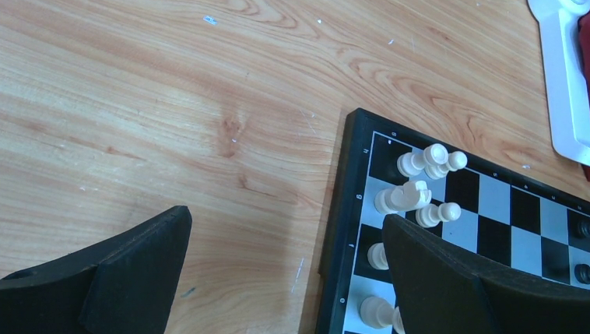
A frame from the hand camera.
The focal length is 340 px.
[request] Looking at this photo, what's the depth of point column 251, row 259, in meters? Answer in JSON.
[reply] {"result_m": 0.196}
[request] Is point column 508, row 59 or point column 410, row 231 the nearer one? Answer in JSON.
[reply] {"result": "point column 410, row 231"}
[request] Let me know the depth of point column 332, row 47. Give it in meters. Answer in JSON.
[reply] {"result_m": 0.255}
